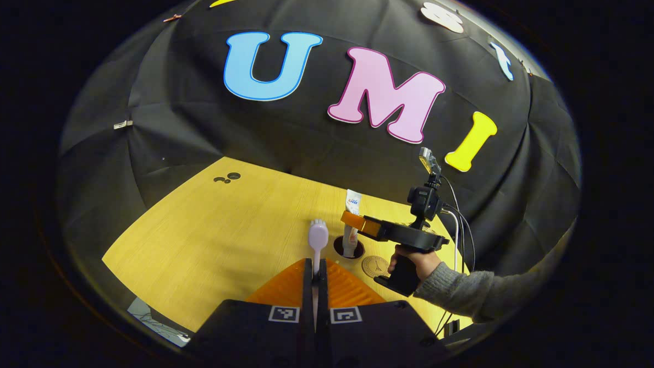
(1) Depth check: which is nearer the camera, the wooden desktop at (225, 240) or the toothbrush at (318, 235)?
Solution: The toothbrush is closer.
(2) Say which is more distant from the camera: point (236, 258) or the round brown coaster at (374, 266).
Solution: My answer is the round brown coaster at (374, 266).
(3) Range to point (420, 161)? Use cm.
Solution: The camera is 62 cm from point (420, 161).
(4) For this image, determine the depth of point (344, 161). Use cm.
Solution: The camera is 65 cm from point (344, 161).
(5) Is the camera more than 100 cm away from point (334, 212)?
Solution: Nope
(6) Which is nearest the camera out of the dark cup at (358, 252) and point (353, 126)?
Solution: I'd say the dark cup at (358, 252).
